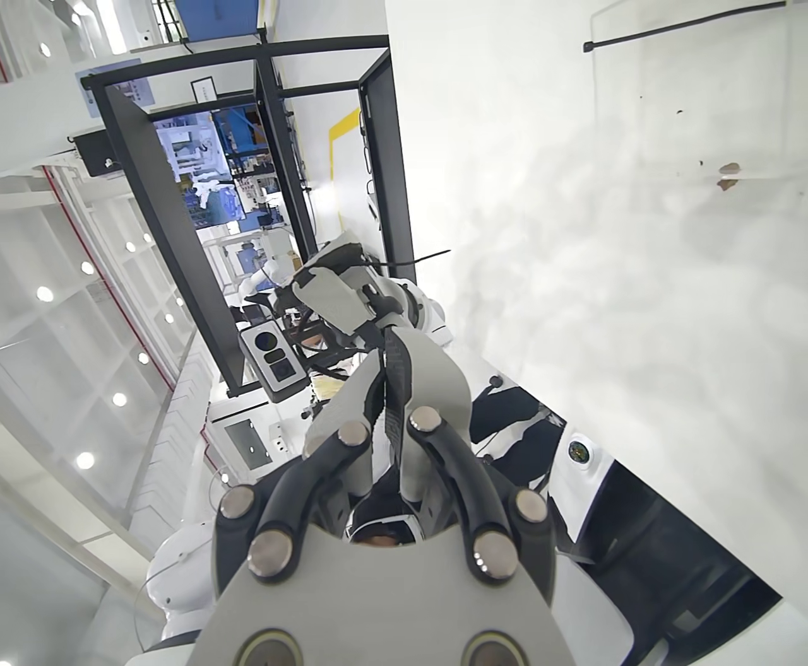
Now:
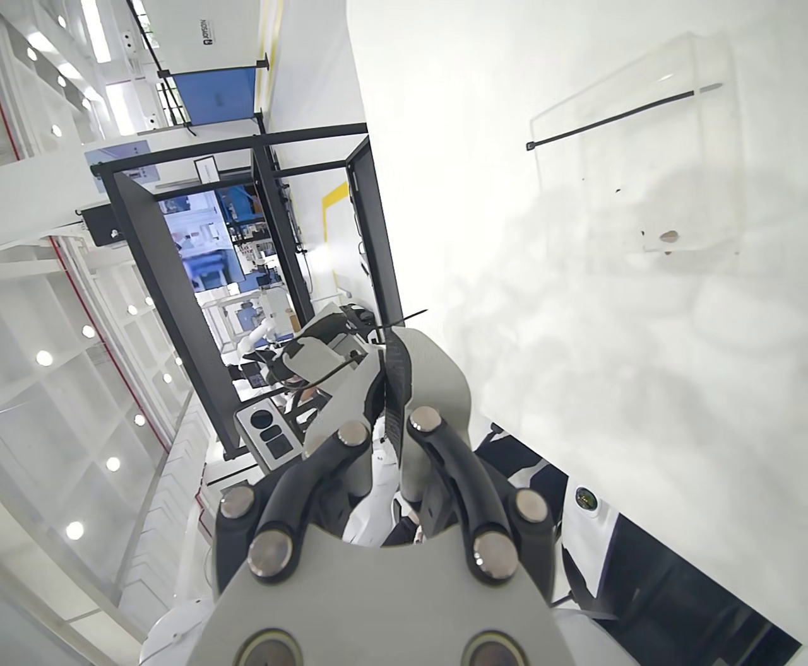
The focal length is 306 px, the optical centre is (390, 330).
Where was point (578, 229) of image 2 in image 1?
[625, 156]
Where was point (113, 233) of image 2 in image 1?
[108, 163]
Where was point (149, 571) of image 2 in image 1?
[157, 495]
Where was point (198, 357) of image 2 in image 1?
[200, 296]
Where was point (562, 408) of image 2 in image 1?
[575, 357]
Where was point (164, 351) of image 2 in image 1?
[164, 291]
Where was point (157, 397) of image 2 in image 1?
[160, 336]
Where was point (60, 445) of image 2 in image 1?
[65, 377]
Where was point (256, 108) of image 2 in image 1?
[260, 23]
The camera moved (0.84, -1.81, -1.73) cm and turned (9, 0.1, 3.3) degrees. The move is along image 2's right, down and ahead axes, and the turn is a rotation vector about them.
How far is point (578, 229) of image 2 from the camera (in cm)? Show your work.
Same point in image 1: (625, 156)
Lens distortion: too large to triangulate
Depth by eye: about 22.3 cm
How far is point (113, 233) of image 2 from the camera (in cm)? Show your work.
Same point in image 1: (108, 163)
Lens distortion: too large to triangulate
Depth by eye: about 285.3 cm
